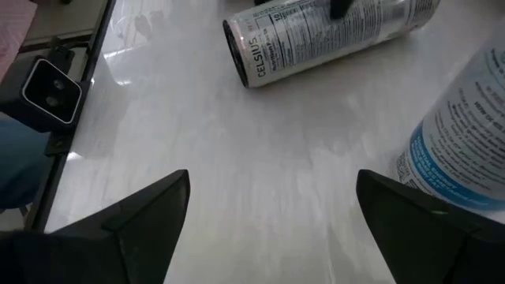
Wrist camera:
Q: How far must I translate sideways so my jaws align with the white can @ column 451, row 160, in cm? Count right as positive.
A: 7.8
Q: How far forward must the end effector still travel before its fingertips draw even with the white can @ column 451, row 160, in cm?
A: 0.7
